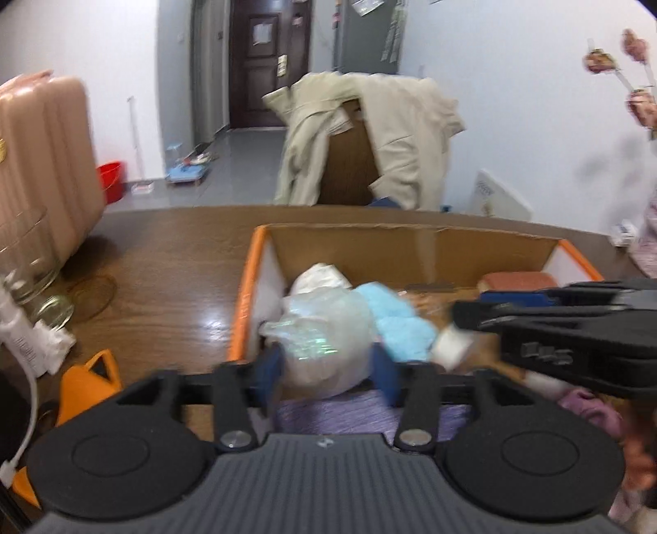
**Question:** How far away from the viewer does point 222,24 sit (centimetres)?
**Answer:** 290.5 centimetres

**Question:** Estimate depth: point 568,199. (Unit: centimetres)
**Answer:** 72.1 centimetres

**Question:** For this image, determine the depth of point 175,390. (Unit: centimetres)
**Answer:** 7.8 centimetres

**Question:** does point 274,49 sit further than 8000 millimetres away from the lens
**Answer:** No

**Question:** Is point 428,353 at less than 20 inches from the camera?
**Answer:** Yes

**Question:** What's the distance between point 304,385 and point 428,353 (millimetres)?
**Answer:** 100 millimetres

